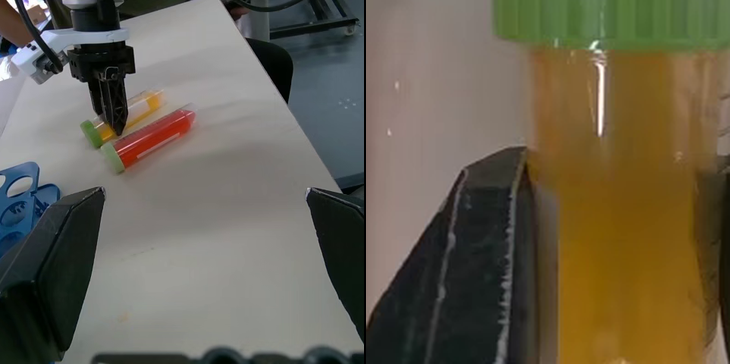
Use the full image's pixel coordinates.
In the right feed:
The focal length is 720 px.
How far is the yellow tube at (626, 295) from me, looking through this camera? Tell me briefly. 0.089 m, roughly.
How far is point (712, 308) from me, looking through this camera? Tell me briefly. 0.096 m, roughly.
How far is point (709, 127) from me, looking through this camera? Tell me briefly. 0.086 m, roughly.
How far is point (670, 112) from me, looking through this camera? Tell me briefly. 0.083 m, roughly.
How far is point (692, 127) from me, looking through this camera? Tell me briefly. 0.085 m, roughly.
